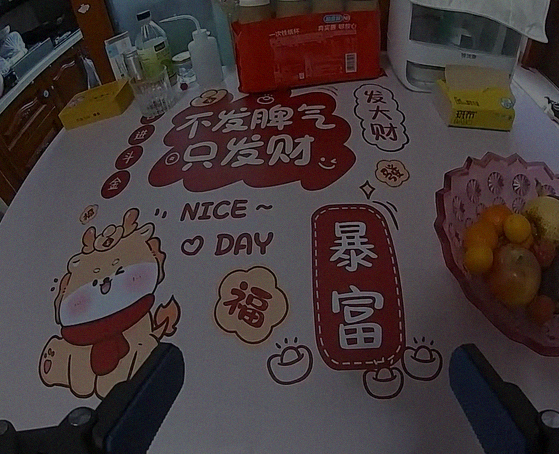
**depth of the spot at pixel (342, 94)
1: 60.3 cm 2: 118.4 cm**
1

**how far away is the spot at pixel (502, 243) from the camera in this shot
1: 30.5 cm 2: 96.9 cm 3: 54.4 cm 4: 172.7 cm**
1

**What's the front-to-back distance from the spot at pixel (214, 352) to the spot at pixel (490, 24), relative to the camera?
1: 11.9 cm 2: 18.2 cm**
1

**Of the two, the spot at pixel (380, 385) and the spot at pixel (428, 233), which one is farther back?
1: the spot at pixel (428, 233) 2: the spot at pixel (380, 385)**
1

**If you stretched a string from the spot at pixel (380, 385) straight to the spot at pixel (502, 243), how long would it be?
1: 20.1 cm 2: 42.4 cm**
1

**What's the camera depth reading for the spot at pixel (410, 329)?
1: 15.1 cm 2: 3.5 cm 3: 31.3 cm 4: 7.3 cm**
3

